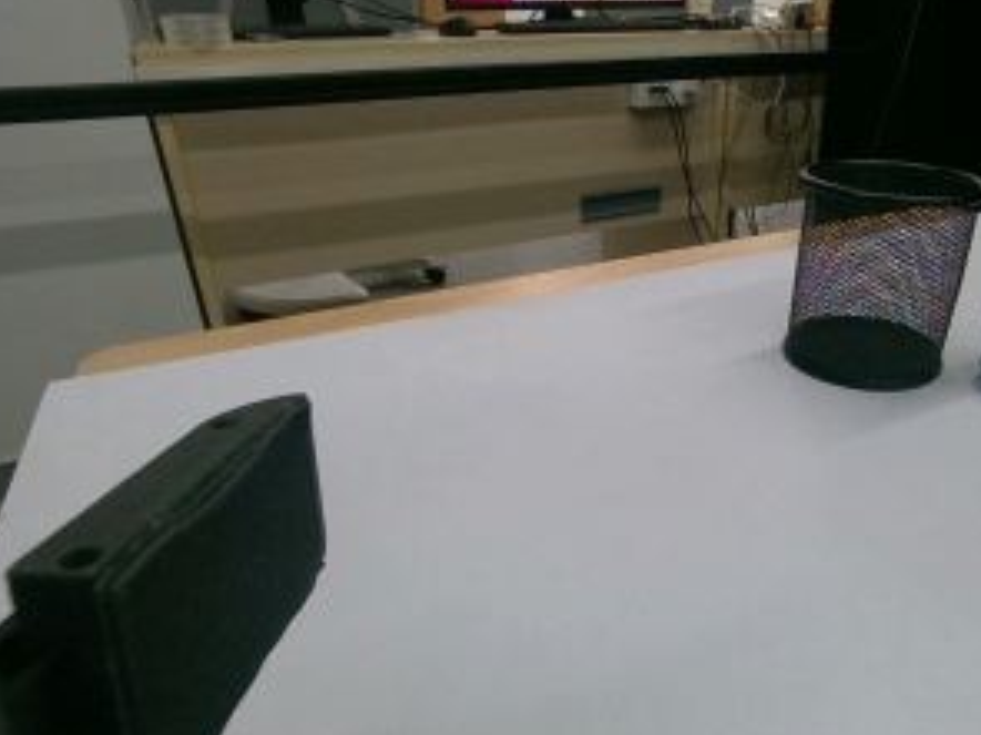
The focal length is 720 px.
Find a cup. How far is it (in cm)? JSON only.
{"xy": [892, 211], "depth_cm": 32.1}
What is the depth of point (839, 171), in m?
0.380
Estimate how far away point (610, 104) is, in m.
1.547
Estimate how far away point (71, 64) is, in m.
1.110
